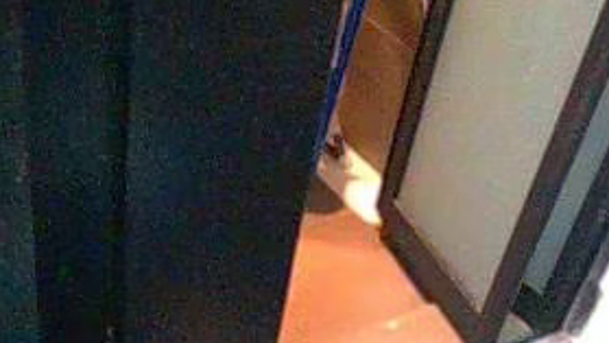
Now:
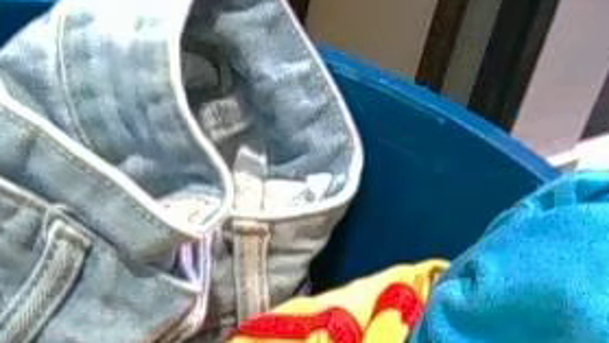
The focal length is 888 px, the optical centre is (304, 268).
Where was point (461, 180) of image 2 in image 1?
out of view
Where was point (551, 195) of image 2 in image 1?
out of view
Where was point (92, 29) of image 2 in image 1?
out of view
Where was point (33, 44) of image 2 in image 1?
out of view
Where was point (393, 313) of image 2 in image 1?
out of view
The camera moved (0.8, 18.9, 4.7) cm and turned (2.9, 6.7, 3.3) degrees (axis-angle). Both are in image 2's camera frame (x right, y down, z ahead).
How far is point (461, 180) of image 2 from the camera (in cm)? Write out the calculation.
In image 1: out of view, so can't triangulate
Depth by eye ≈ 31.8 cm
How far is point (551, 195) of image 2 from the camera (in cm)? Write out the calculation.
In image 1: out of view, so can't triangulate
Depth by eye ≈ 25.3 cm
